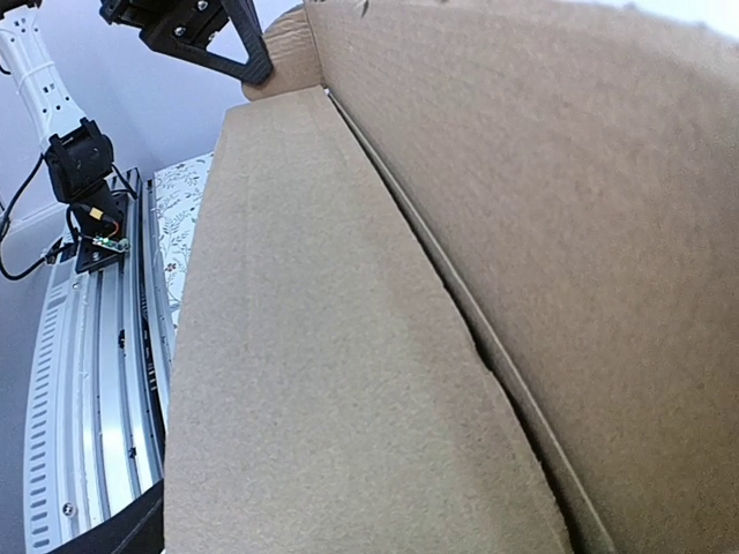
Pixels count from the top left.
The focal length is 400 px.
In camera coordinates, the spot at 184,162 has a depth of 621 millimetres.
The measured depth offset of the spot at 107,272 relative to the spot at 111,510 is 200 millimetres.
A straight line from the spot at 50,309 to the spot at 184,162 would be 364 millimetres long.
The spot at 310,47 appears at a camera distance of 209 millimetres.
